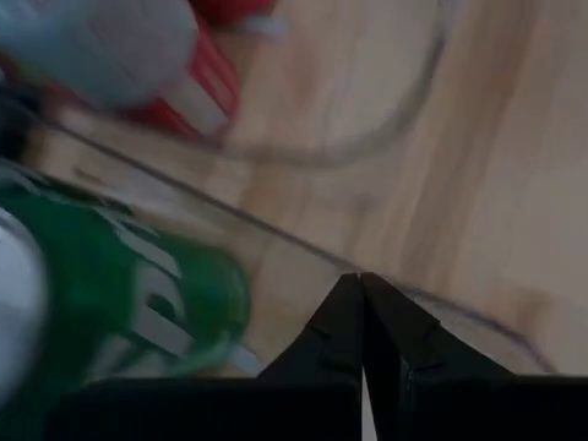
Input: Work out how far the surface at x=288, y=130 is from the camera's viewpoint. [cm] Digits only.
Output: 22.0
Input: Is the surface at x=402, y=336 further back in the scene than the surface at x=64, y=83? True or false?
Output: false
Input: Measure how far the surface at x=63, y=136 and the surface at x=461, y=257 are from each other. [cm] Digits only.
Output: 24.8
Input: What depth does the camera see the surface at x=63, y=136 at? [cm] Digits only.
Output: 25.9
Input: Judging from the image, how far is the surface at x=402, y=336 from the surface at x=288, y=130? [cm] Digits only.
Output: 16.8
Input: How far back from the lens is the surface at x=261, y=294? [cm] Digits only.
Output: 20.6
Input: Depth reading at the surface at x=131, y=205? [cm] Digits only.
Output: 23.6
